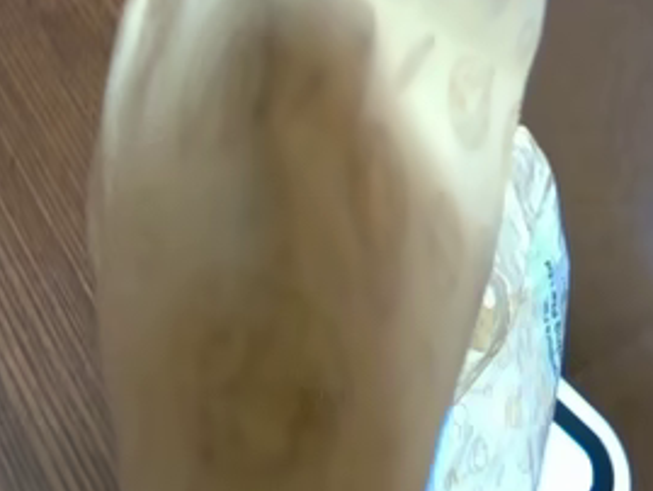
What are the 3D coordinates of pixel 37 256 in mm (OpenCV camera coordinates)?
(-111, 4, 295)

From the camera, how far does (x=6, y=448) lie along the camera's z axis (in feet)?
0.835

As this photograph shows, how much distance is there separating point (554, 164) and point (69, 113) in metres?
0.201

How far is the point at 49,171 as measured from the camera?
1.037ft

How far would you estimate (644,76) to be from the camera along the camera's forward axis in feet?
0.794

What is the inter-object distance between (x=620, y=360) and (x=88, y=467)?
18.5 centimetres

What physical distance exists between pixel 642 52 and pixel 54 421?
8.78 inches

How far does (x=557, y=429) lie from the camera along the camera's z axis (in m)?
0.236

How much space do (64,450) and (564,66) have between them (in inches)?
8.27

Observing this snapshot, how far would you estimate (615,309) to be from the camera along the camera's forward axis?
274mm

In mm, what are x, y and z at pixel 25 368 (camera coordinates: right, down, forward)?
(-106, 43, 271)

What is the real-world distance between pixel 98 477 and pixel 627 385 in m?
0.184

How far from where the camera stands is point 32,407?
26.5 centimetres

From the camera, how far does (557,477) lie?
9.11 inches

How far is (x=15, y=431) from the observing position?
0.847 ft

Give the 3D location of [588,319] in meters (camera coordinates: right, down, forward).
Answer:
(0.092, 0.026, 0.284)

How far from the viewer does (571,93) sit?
263 mm
